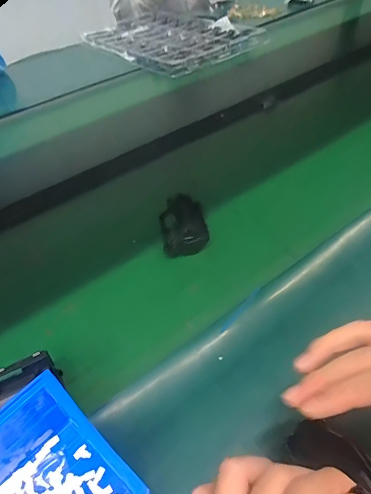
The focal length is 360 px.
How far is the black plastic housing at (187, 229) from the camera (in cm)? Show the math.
Opposite edges: (184, 193), (184, 256)
Physical size ≈ 7.6 cm
Apparent size = 256 − 193 = 63 px
Depth = focal length × physical size ÷ apparent size = 360 × 7.6 ÷ 63 = 43.4 cm
